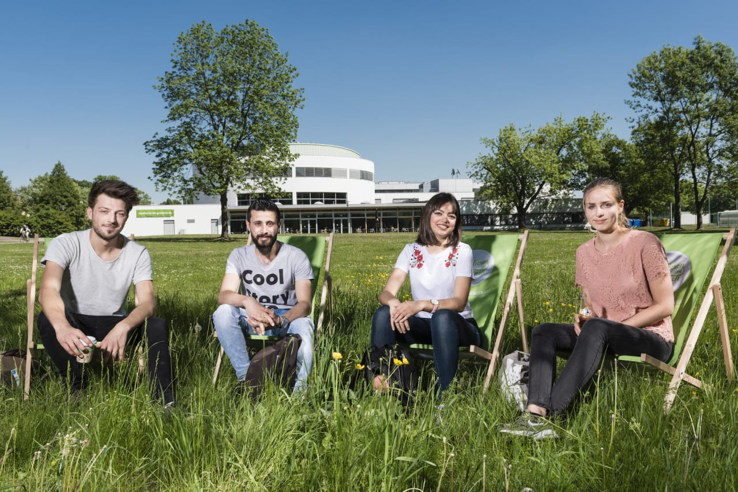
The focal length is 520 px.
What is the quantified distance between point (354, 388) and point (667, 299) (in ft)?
5.76

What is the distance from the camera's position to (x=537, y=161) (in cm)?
4372

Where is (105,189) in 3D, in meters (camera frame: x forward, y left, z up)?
(2.96, 1.50, 0.32)

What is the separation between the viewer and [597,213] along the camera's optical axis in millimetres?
2818

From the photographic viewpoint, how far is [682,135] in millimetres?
32219

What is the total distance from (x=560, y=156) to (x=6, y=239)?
143 ft

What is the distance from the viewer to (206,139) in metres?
28.3

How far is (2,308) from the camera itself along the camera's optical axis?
561 cm

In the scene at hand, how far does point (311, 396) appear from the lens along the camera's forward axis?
2.30 metres

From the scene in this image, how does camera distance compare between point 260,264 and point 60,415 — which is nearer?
point 60,415

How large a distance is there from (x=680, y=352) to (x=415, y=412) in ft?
6.61

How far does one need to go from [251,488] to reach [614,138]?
163 ft

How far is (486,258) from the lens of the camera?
3.77m

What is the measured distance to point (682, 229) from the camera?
37875 millimetres

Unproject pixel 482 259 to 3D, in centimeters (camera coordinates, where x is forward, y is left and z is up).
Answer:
(379, -83, -10)

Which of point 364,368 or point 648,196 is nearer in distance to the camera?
point 364,368

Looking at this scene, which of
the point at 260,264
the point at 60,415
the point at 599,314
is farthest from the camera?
the point at 260,264

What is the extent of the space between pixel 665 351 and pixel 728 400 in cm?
34

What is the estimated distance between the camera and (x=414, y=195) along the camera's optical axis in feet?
237

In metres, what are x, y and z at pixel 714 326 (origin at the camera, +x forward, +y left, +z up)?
(4.00, -2.66, -0.62)

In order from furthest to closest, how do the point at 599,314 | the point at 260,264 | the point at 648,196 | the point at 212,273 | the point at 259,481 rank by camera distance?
1. the point at 648,196
2. the point at 212,273
3. the point at 260,264
4. the point at 599,314
5. the point at 259,481

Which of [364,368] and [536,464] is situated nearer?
[536,464]

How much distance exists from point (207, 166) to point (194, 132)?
2484 millimetres
